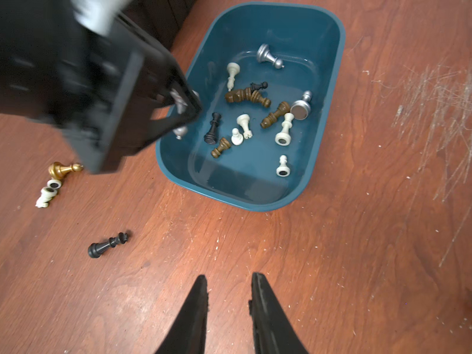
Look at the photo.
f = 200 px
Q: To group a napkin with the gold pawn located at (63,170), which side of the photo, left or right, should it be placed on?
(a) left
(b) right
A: (a) left
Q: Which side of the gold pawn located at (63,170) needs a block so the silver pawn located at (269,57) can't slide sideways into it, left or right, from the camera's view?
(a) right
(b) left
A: (a) right
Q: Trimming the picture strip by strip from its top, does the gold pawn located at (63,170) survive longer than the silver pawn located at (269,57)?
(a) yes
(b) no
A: (a) yes
